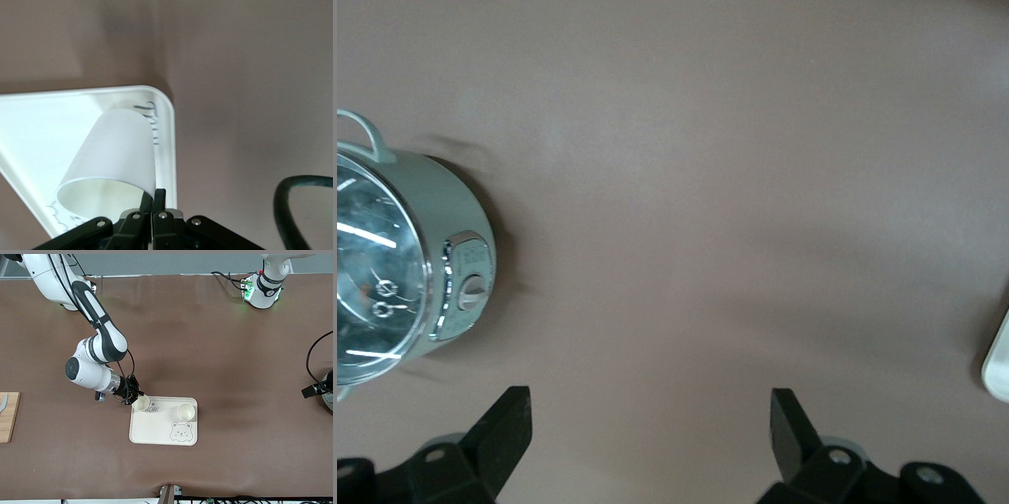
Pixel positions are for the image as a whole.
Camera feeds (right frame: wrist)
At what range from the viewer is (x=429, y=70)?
0.487 meters

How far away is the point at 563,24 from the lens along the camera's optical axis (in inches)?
18.27

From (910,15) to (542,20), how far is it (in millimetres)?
405

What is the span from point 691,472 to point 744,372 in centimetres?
16.0

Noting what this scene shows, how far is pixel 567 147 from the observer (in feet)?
1.593

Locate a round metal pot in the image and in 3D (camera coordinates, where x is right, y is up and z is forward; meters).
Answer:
(400, 273), at (-0.320, -0.020, 0.467)

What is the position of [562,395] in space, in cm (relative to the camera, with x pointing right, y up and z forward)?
(-15.1, -18.4, 53.8)

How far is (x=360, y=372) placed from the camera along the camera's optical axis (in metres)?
0.418

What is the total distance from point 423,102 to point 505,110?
0.106 meters

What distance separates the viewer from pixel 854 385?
19.59 inches

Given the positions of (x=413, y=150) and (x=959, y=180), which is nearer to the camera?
(x=959, y=180)

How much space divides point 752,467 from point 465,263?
1.412ft

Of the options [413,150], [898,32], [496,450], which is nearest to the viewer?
[496,450]

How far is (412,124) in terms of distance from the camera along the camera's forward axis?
0.499 metres

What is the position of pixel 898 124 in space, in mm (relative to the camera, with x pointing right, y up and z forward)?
(246, 146, 447)

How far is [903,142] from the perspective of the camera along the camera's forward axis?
44.9 cm

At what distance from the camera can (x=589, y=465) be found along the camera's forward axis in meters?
0.551

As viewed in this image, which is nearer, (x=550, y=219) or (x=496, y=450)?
(x=496, y=450)
